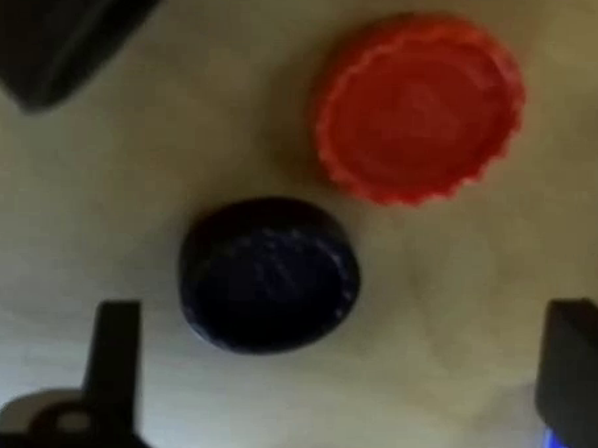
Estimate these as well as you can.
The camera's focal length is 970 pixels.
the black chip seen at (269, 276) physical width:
3.0 centimetres.
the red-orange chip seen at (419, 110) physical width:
3.3 centimetres.
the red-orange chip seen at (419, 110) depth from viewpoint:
14.7 centimetres.
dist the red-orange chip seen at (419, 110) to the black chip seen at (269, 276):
3.7 centimetres.
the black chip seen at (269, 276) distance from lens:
16.3 centimetres.
